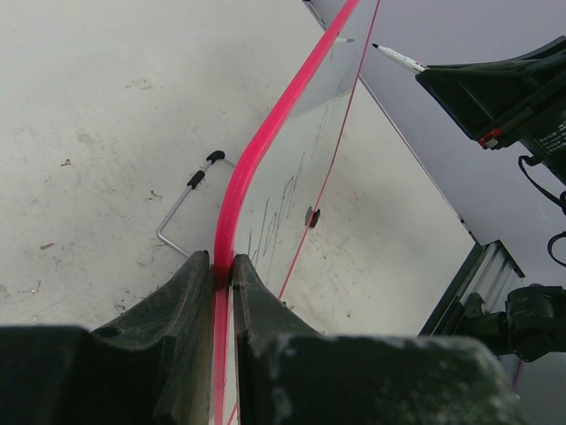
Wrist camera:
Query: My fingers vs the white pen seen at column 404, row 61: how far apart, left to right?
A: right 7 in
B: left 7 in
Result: A
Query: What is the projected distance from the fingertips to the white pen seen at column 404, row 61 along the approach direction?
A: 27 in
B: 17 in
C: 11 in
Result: C
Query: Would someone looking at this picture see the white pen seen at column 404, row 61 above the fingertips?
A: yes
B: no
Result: A
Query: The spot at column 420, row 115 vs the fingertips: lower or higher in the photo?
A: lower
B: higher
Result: B
